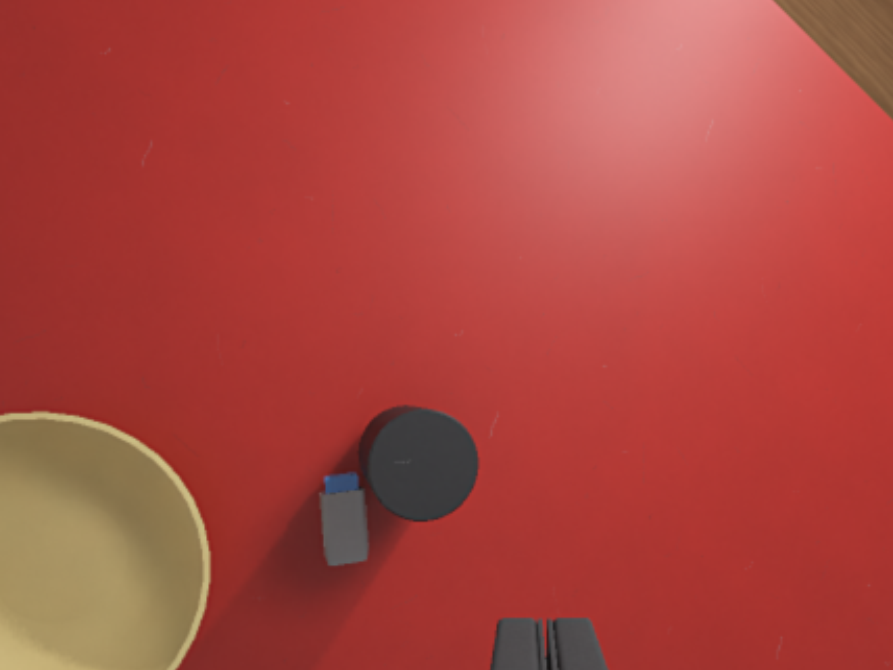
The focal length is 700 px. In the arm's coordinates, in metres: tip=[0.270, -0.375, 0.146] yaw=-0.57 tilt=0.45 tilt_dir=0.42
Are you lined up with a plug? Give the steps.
Plug: at (345, 520)
Where the gripper would land: (424, 516)
Offset right in the image ≈ -0.034 m
Offset up in the image ≈ -0.011 m
Image right, in the arm's axes = (cos(yaw), sin(yaw)) = (cos(-0.57), sin(-0.57)) = (0.842, -0.540)
Image up, in the arm's axes = (-sin(yaw), cos(yaw)) = (0.540, 0.842)
Move = offset right · image right + offset up · image up = -0.034 · (0.842, -0.540) + (-0.011) · (0.540, 0.842) = (-0.035, 0.009) m
Target = tip + move = (0.270, -0.375) + (-0.035, 0.009) = (0.235, -0.366) m
Length of the move = √((-0.035)² + 0.009²) = 0.036 m
Lined up (within 0.02 m)? 0.036 ≥ 0.02, so no
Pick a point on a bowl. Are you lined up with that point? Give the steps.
Bowl: at (69, 579)
Where the gripper would land: (424, 516)
Offset right in the image ≈ -0.173 m
Offset up in the image ≈ -0.035 m
Image right, in the arm's axes = (cos(yaw), sin(yaw)) = (cos(-0.57), sin(-0.57)) = (0.842, -0.540)
Image up, in the arm's axes = (-sin(yaw), cos(yaw)) = (0.540, 0.842)
Move = offset right · image right + offset up · image up = -0.173 · (0.842, -0.540) + (-0.035) · (0.540, 0.842) = (-0.165, 0.064) m
Target = tip + move = (0.270, -0.375) + (-0.165, 0.064) = (0.105, -0.311) m
Length of the move = √((-0.165)² + 0.064²) = 0.177 m
Lined up (within 0.02 m)? 0.177 ≥ 0.02, so no
